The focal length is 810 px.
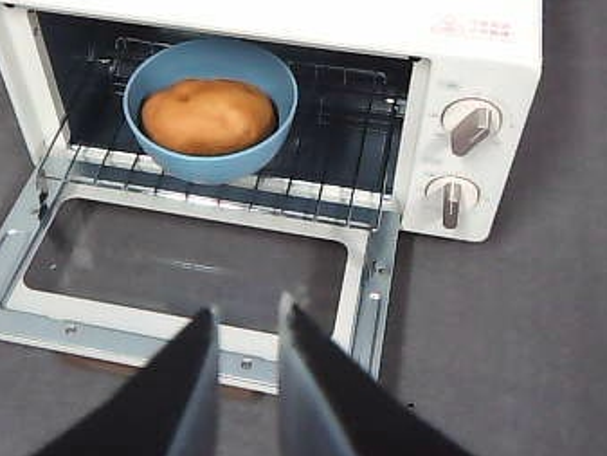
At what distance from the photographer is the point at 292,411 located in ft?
0.38

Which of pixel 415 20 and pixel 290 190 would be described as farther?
pixel 290 190

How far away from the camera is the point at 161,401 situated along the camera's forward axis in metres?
0.10

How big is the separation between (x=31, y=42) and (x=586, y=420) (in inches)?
17.78

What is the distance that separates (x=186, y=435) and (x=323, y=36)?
41.5cm

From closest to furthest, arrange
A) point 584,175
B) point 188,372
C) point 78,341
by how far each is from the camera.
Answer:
point 188,372
point 78,341
point 584,175

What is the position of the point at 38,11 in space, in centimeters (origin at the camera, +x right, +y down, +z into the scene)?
(-17.8, -14.6, 53.1)

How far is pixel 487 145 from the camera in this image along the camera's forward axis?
0.53 metres

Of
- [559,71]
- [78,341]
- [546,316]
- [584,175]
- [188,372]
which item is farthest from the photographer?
[559,71]

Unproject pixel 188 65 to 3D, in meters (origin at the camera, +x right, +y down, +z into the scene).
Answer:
(-0.083, -0.117, 0.575)

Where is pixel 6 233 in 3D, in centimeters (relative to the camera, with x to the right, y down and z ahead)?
(-21.6, 0.4, 58.3)

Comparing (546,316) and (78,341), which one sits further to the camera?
(546,316)

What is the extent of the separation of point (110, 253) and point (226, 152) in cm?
14.9

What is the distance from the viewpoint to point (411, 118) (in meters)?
0.54

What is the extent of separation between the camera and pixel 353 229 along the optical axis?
1.993 ft

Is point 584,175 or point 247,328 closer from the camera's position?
point 247,328

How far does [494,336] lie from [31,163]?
0.40 meters

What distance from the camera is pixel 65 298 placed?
555mm

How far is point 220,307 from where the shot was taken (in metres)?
0.61

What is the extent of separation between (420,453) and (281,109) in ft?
1.61

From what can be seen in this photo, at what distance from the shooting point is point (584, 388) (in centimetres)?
58.3

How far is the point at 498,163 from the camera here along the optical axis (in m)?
0.55

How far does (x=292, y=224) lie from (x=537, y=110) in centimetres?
27.8
